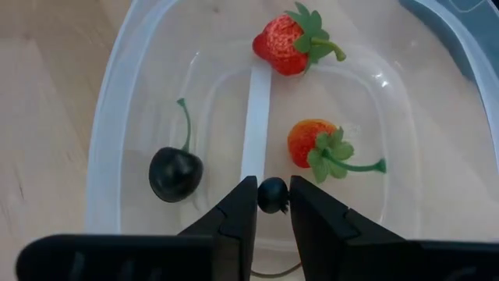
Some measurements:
- required lateral move for the stem @ (187, 133): left
- gripper tip distance to the small dark berry @ (272, 194) (meters): 0.01
- fingers to the stem @ (187, 133) forward along the tool axis (meters): 0.04
- Up/down to aim the jaws at the stem @ (187, 133) (camera frame): up
